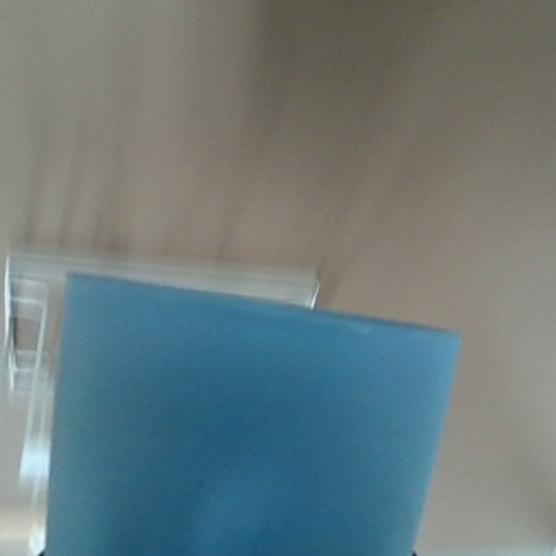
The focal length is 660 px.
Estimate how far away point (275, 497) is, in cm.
10.1
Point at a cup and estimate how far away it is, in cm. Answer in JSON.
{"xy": [239, 504], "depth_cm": 10.1}
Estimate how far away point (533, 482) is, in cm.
79.3
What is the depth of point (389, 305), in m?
0.534
